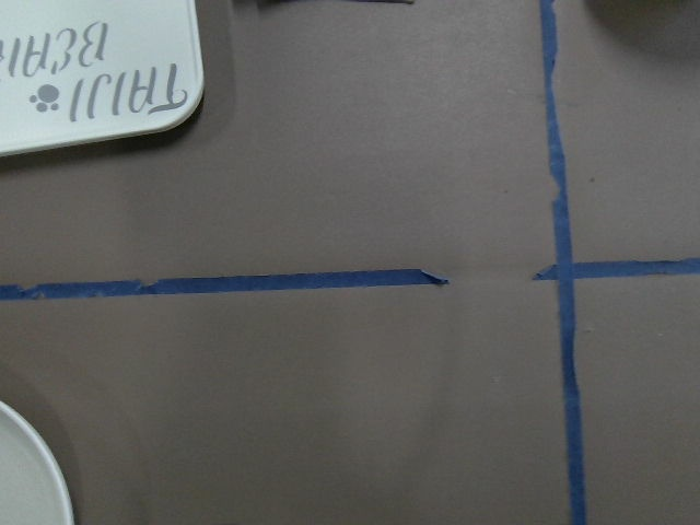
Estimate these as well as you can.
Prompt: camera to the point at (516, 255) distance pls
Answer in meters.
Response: 0.32 m

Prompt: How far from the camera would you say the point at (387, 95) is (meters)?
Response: 0.33 m

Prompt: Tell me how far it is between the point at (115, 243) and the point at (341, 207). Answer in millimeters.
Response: 148 mm

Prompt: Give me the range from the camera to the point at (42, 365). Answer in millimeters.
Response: 321 mm

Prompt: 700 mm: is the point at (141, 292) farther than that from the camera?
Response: no

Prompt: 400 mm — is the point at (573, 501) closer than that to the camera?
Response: yes

